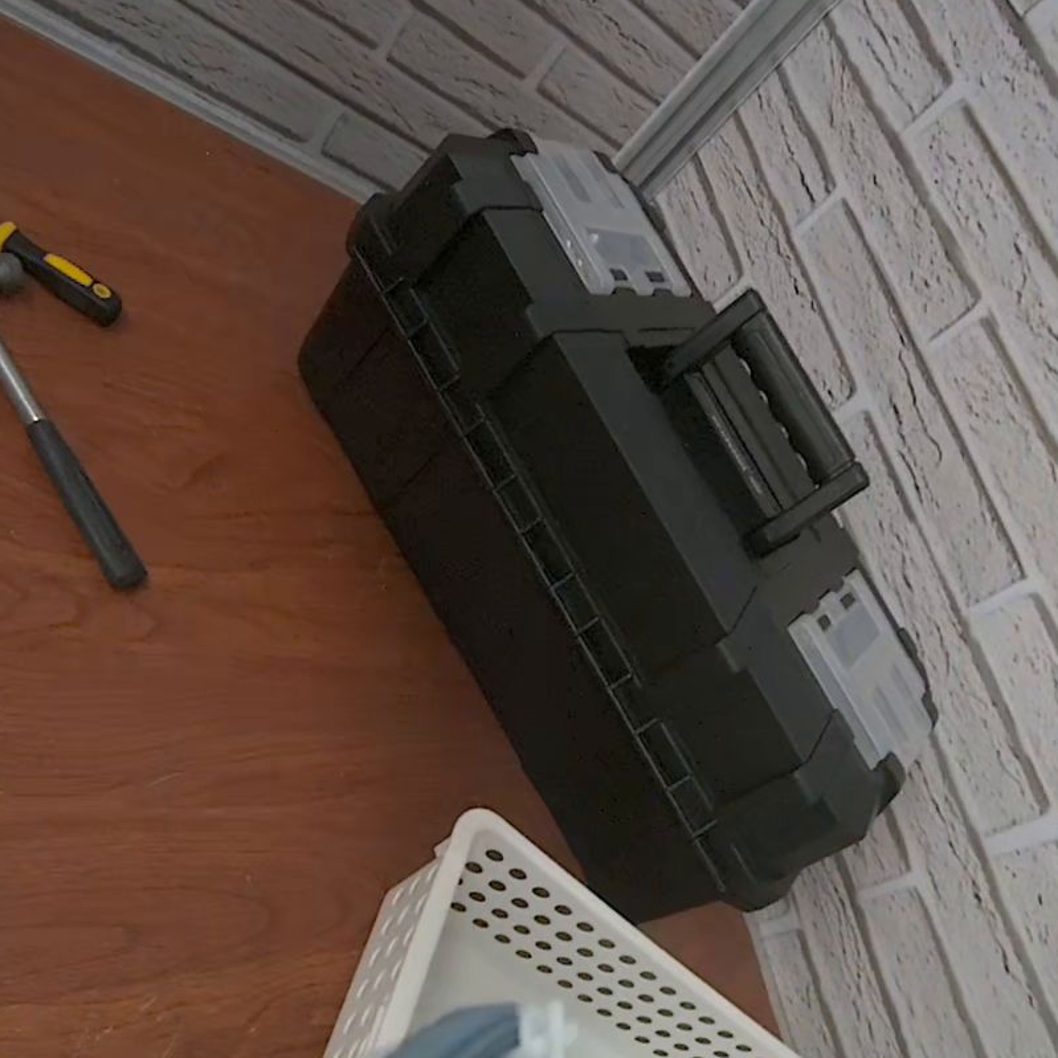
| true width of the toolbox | 24.6 cm |
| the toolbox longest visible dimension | 39.1 cm |
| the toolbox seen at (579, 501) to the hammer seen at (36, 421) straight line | 25.6 cm |
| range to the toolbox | 46.9 cm |
